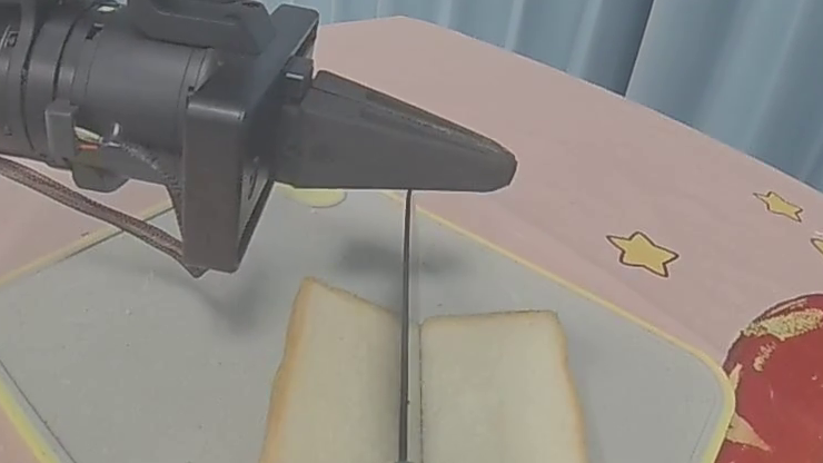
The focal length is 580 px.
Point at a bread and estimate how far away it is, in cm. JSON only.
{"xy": [486, 409], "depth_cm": 17.7}
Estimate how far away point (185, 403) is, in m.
0.180
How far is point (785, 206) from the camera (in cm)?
35.3
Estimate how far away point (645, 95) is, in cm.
88.4
